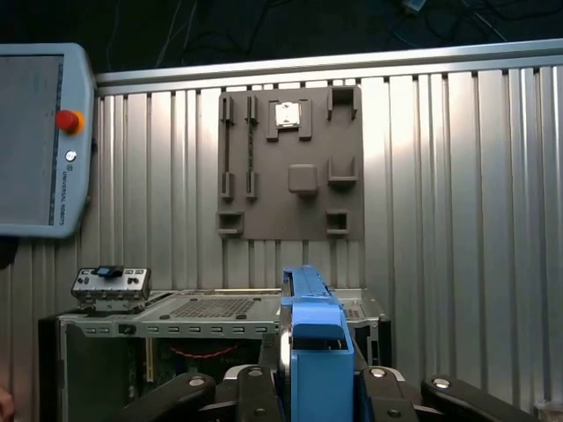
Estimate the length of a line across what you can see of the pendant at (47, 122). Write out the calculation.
Actual size ≈ 29.7 cm
Edge pixels: (47, 43), (47, 237)
Size in pixels = 237 − 43 = 194 px
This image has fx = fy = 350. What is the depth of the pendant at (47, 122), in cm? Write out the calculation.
Distance = focal length × actual size / size in pixels = 350 × 29.7 / 194 = 53.6 cm
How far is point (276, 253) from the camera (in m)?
0.506
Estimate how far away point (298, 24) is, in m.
1.340
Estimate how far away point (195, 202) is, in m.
0.523
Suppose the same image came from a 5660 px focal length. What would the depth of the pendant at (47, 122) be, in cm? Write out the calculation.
Distance = focal length × actual size / size in pixels = 5660 × 29.7 / 194 = 866.5 cm
